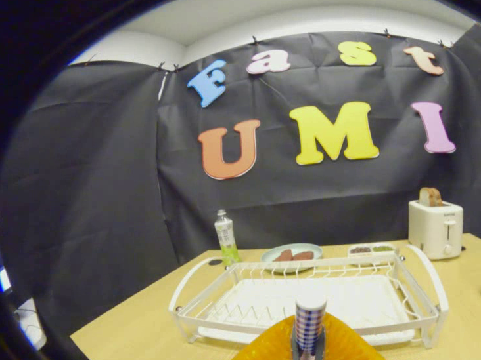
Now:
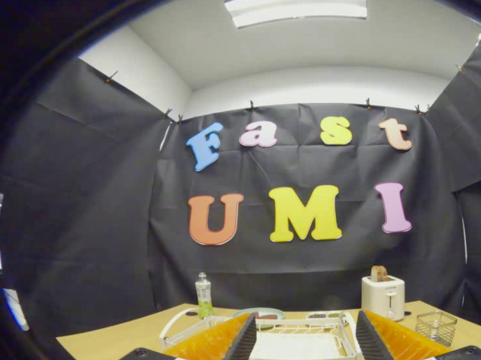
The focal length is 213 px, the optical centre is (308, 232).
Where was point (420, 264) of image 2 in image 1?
[466, 192]
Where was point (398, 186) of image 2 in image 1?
[436, 106]
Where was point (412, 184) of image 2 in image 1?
[451, 107]
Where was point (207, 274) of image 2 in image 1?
[227, 211]
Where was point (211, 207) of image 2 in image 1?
[224, 138]
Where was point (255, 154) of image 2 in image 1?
[267, 80]
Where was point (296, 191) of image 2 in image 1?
[321, 109]
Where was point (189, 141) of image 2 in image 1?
[190, 83]
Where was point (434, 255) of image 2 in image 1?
[478, 185]
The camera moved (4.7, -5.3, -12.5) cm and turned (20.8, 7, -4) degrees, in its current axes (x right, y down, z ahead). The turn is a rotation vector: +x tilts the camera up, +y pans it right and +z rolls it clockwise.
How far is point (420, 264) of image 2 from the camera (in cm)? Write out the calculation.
Same point in image 1: (466, 192)
Lens distortion: too large to triangulate
Estimated depth ≈ 101.1 cm
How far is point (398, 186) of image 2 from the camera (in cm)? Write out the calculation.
Same point in image 1: (436, 106)
Lens distortion: too large to triangulate
Estimated depth ≈ 108.1 cm
